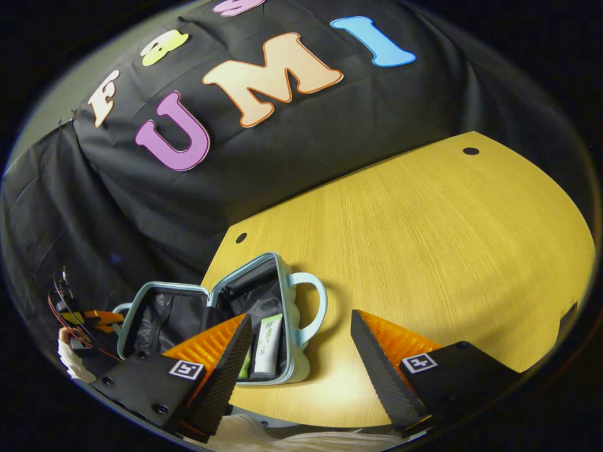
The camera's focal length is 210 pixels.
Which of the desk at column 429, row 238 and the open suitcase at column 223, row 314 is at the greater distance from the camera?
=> the open suitcase
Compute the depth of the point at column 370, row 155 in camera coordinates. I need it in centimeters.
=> 62.1 centimeters
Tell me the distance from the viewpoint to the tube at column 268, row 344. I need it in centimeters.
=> 29.0 centimeters
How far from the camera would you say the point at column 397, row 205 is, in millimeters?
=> 473 millimeters
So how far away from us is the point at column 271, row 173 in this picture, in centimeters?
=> 67.2 centimeters
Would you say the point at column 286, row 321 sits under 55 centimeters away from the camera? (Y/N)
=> Y
